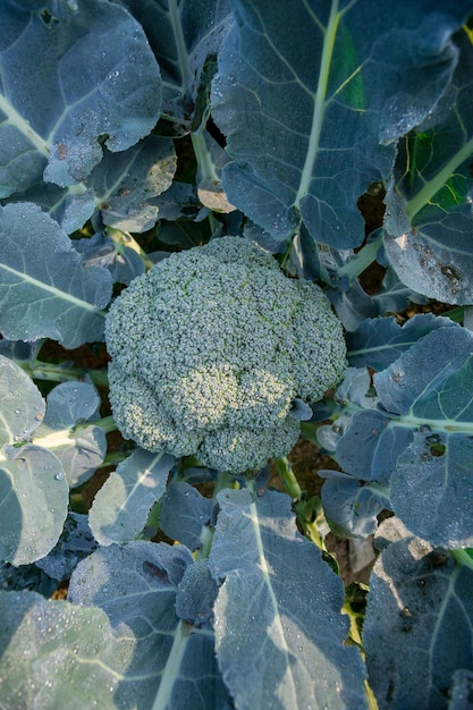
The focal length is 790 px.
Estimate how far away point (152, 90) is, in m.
0.457
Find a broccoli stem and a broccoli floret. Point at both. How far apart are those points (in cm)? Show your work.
Broccoli stem: at (62, 372), depth ≈ 52.8 cm
Broccoli floret: at (219, 354), depth ≈ 46.1 cm
Gap across the image ≈ 10.7 cm
Depth gap = 52.8 − 46.1 = 6.7 cm
Distance = √(gap across the image² + depth gap²) = √(10.7² + 6.7²) = 12.6 cm
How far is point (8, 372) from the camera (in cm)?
45.1
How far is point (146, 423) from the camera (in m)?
0.482
